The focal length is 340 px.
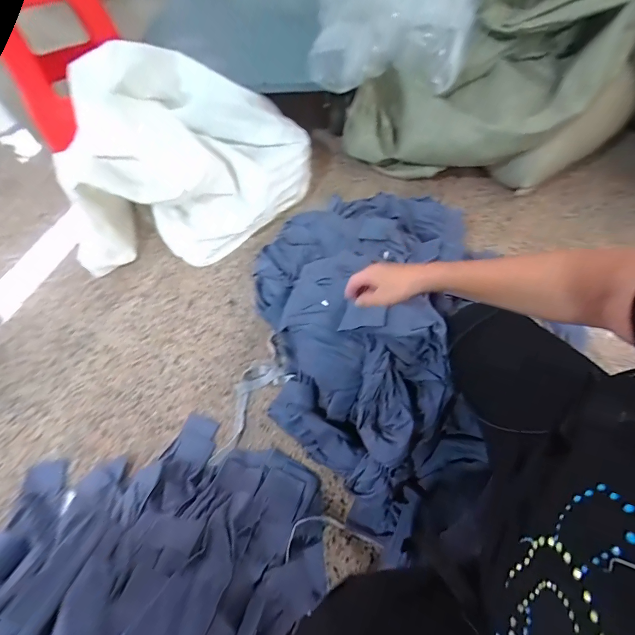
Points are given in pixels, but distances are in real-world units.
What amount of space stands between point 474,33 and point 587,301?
34.88 inches

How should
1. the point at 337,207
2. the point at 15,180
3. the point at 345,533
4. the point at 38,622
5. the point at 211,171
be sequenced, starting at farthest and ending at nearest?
the point at 15,180 → the point at 211,171 → the point at 337,207 → the point at 345,533 → the point at 38,622

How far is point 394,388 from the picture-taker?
0.624m

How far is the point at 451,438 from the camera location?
680 millimetres

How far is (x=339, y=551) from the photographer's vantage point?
63.3cm

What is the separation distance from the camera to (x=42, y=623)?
13.85 inches

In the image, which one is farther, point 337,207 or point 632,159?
point 632,159

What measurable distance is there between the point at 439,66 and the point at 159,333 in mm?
1099

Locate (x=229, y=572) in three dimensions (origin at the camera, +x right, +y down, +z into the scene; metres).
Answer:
(-0.127, 0.371, 0.489)

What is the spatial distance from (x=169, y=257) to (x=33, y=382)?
1.459ft

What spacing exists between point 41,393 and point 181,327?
1.111ft

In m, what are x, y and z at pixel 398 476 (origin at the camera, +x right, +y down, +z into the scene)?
(0.144, 0.283, 0.599)

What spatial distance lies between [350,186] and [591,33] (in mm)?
687

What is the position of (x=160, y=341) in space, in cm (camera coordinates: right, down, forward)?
(-40.0, 6.1, 85.8)

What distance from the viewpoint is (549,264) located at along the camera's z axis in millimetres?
351

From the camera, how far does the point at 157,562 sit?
47.4 cm

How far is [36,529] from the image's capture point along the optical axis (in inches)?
24.48

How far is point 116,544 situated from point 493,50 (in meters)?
1.343

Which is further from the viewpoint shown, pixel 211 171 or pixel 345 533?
pixel 211 171

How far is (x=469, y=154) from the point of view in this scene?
97.1 centimetres

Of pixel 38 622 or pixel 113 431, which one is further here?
pixel 113 431

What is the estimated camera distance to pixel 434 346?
63.9cm

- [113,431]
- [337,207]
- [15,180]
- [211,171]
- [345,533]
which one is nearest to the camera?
[345,533]
